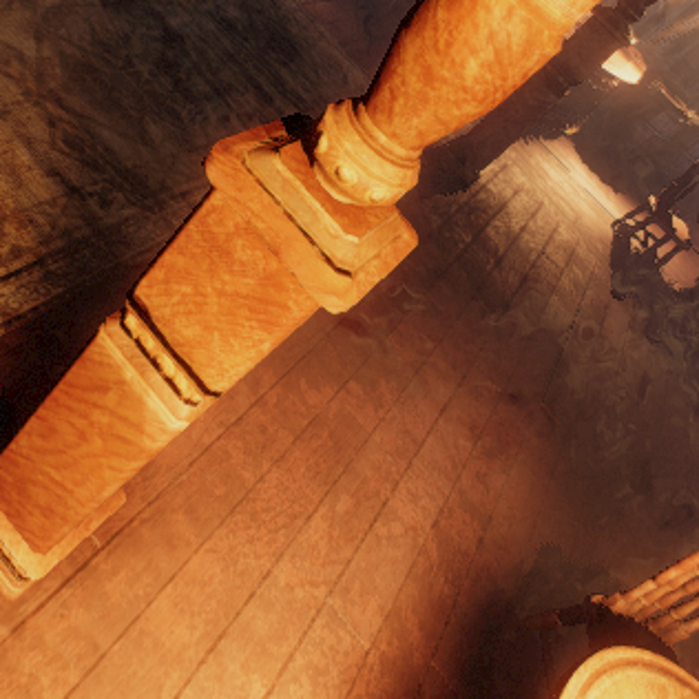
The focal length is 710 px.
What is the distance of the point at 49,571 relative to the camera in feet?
7.66

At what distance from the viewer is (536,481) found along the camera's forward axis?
4.27 metres

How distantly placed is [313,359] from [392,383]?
52cm

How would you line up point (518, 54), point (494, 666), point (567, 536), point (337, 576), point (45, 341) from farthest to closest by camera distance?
point (567, 536) → point (494, 666) → point (337, 576) → point (45, 341) → point (518, 54)

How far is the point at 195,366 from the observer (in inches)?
58.4

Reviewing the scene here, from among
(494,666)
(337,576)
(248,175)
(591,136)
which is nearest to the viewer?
(248,175)

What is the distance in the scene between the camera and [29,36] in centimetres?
335

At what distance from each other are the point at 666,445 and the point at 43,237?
15.2ft

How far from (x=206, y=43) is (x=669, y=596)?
391cm

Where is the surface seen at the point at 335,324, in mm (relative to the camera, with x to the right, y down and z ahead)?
(-85, -161, 3833)

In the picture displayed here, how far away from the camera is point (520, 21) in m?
0.95

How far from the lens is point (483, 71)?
1.01 m

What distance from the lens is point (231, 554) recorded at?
2.79 meters

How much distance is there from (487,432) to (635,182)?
20.4ft

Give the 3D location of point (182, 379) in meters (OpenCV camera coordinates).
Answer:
(-0.36, 0.05, 1.55)

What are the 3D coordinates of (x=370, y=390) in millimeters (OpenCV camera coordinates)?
(98, 179, 3748)

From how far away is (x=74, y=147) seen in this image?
3184 millimetres

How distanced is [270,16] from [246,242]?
15.0 ft

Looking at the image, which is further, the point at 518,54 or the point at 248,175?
the point at 248,175

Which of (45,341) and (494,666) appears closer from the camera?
(45,341)

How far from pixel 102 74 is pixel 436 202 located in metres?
2.69

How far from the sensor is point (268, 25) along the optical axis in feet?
16.5

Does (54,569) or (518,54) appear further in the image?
(54,569)
